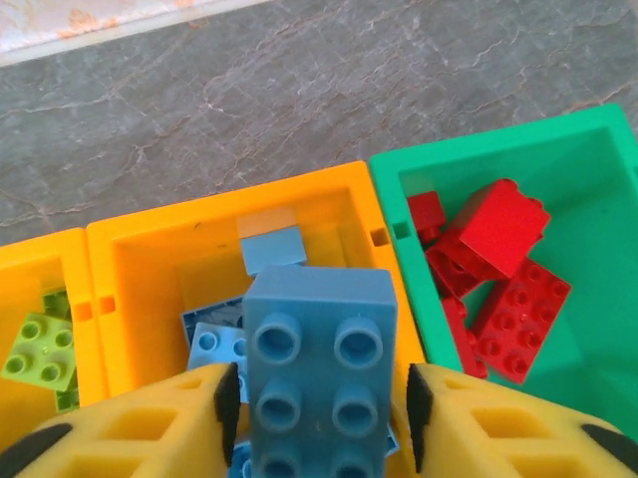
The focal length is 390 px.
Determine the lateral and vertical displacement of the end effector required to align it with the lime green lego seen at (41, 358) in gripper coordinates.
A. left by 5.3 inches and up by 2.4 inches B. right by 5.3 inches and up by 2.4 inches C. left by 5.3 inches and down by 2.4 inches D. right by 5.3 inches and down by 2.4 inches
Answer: C
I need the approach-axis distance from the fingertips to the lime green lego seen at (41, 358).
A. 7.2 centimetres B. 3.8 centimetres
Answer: A
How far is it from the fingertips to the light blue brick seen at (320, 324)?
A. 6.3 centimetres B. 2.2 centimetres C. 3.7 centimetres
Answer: B
